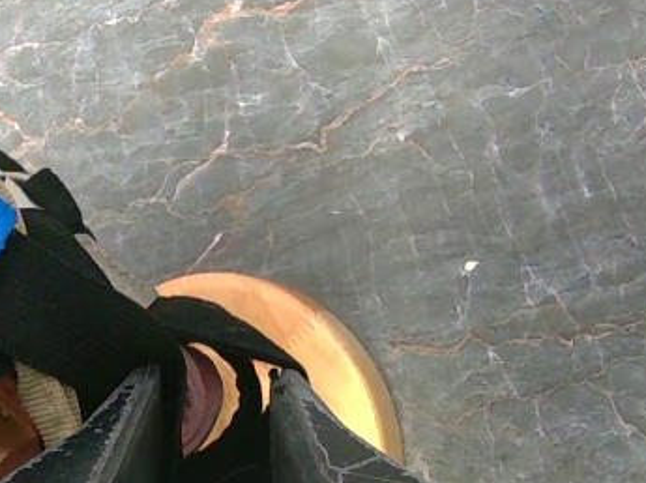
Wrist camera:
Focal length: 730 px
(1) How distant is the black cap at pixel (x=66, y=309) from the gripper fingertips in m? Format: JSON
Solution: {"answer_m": 0.038}
